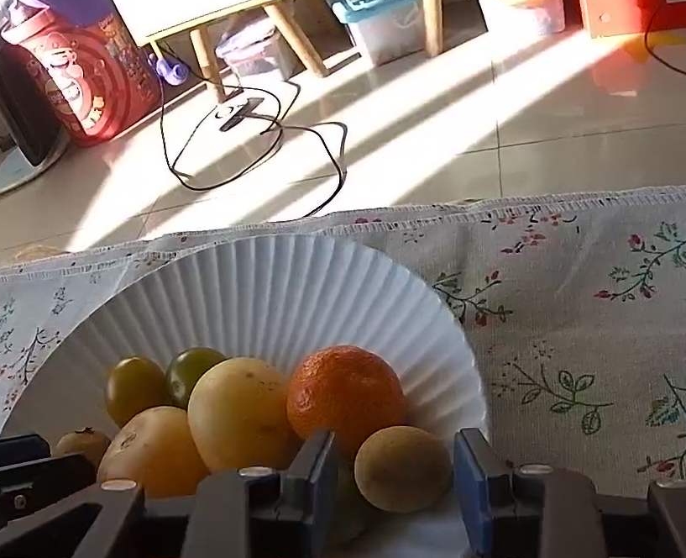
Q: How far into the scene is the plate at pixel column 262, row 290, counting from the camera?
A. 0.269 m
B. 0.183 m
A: A
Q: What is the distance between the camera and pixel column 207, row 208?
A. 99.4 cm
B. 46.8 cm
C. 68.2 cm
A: A
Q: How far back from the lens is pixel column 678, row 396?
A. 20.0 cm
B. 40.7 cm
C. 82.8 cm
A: A
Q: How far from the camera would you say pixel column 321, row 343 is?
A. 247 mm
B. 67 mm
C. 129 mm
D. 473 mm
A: A
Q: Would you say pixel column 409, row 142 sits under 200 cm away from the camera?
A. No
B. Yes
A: B
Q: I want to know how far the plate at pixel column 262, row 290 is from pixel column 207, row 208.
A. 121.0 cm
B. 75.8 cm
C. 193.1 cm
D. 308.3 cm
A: B
